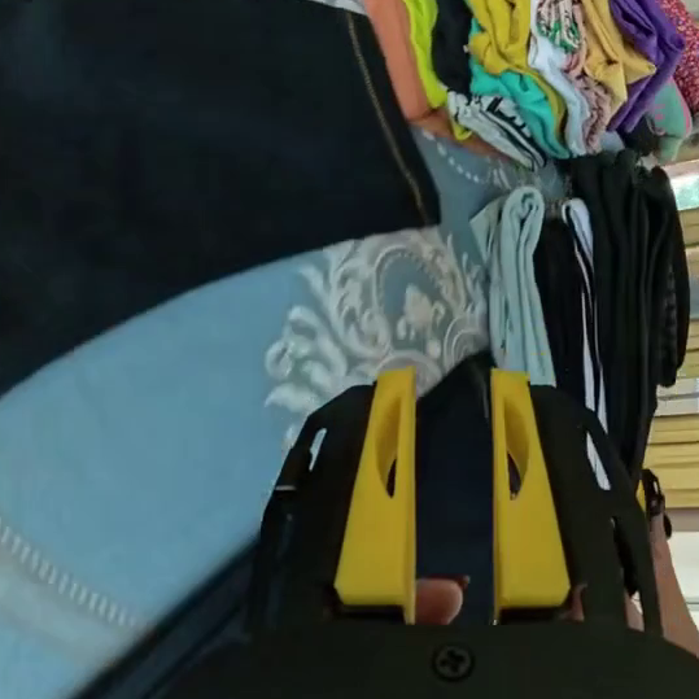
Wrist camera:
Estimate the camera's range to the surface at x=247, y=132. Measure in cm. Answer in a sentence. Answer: Relative to the camera, the surface at x=247, y=132 sits at a depth of 28.3 centimetres.
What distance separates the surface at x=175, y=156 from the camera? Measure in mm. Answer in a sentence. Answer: The surface at x=175, y=156 sits 246 millimetres from the camera.
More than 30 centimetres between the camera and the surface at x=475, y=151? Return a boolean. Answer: True
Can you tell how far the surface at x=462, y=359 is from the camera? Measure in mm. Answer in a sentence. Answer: Seen from the camera, the surface at x=462, y=359 lies at a depth of 390 millimetres.
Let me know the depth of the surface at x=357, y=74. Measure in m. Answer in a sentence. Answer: The surface at x=357, y=74 appears at a camera distance of 0.361 metres.
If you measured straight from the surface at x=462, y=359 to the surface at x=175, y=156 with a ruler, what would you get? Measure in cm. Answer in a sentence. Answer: A string stretched from the surface at x=462, y=359 to the surface at x=175, y=156 would measure 33.4 centimetres.
